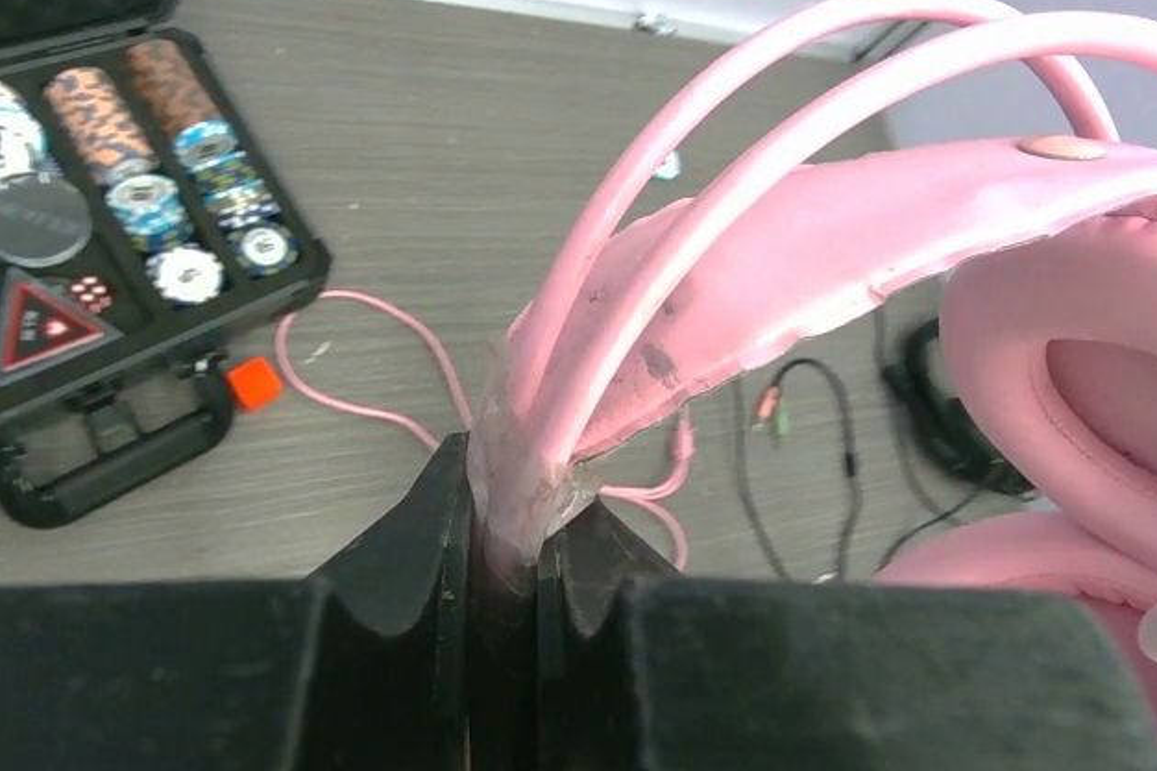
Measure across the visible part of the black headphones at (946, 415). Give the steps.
Real size ≈ 15.7 cm
Edge pixels: (904, 342), (988, 488)
Size in pixels = √((988 − 904)² + (488 − 342)²) = 168 px
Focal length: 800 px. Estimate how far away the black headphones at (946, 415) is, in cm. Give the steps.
Depth = focal length × real size / size in pixels = 800 × 15.7 / 168 = 74.8 cm
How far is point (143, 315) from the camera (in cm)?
47.9
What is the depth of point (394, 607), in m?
0.074
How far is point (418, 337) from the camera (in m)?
0.595
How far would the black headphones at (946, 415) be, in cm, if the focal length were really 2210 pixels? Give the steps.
Depth = focal length × real size / size in pixels = 2210 × 15.7 / 168 = 206.5 cm
